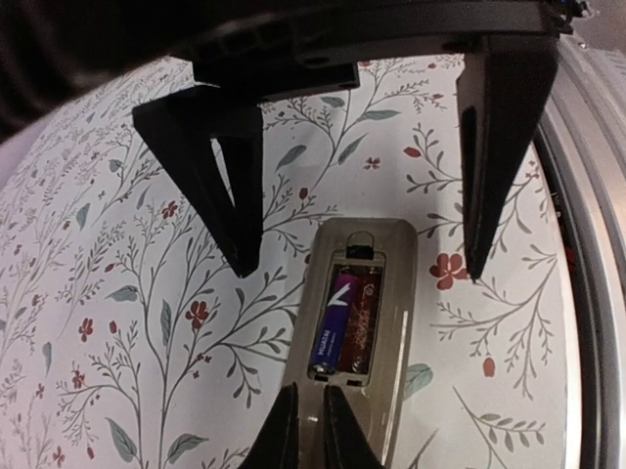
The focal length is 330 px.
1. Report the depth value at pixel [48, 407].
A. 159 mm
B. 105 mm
A. 159 mm
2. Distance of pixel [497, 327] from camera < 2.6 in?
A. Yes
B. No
B. No
